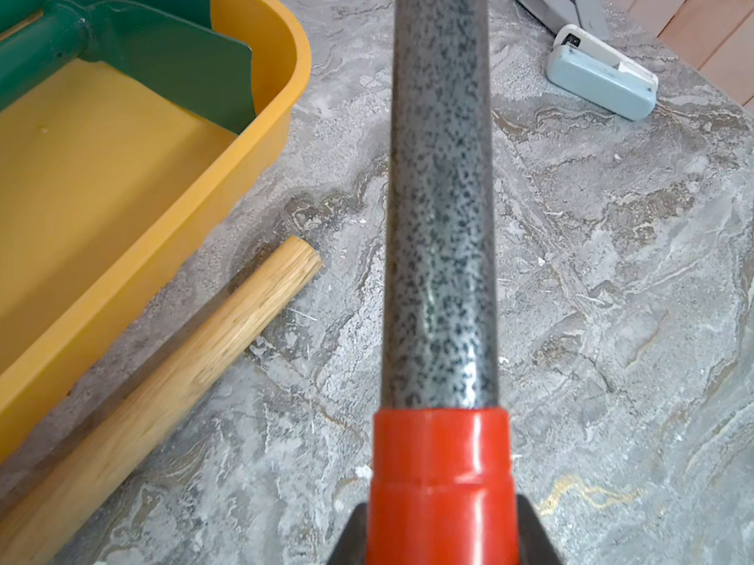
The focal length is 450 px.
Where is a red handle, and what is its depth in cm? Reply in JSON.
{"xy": [443, 504], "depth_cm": 6.5}
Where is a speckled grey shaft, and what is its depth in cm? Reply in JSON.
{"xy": [439, 164], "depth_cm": 8.3}
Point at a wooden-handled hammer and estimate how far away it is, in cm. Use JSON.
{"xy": [123, 428], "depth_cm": 19.5}
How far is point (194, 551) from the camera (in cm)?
20.1
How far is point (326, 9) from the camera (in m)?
0.361
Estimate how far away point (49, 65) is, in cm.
24.7
